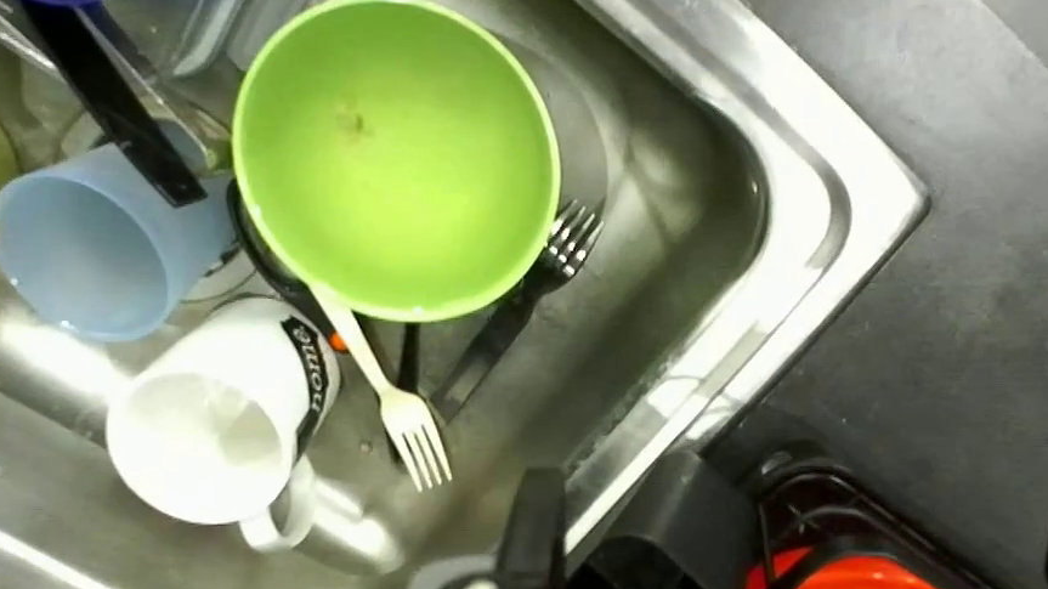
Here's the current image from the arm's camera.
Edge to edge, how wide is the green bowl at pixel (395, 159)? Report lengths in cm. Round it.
Just about 14cm.
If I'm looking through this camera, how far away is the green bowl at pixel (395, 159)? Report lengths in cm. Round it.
That's 44cm.
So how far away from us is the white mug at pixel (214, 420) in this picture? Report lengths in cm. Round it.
Around 44cm.
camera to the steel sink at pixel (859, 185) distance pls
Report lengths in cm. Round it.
36cm, roughly.
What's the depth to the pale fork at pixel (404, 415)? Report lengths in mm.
The pale fork at pixel (404, 415) sits about 539mm away.
